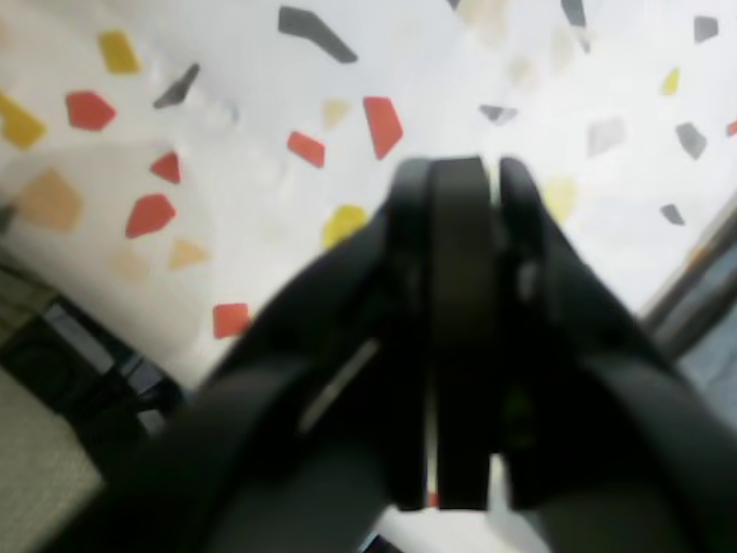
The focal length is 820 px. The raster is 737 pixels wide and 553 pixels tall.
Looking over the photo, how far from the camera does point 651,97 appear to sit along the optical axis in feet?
0.675

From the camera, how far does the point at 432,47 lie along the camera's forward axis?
0.194 meters

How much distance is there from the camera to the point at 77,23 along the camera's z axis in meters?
0.174

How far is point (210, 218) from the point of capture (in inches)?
7.33

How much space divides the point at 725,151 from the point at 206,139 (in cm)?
13.4

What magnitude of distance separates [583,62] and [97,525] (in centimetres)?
17.0

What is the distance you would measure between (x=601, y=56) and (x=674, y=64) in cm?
2.1

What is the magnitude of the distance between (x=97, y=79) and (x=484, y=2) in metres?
0.089

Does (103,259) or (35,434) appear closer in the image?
(103,259)

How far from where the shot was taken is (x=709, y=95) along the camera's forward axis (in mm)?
208

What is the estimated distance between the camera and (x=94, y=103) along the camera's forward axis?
176 mm

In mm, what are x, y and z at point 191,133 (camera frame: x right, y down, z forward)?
(-38, -31, 184)

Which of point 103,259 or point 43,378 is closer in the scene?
point 103,259

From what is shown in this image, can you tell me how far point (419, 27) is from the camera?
0.192 metres

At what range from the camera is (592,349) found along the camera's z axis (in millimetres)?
84

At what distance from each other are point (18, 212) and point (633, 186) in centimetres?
14.3

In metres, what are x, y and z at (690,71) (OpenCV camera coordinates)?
(0.085, -0.054, 0.206)

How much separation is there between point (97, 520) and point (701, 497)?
48 mm

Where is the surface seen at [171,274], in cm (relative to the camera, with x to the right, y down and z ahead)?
(-4.2, -0.1, 18.3)

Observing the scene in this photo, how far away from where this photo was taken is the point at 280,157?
0.623 ft
